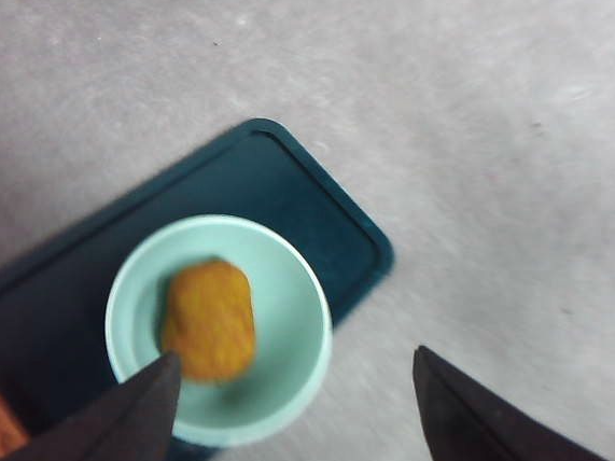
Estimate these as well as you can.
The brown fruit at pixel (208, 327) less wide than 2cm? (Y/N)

N

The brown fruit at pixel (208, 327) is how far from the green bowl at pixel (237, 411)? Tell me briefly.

Looks like 4.9cm.

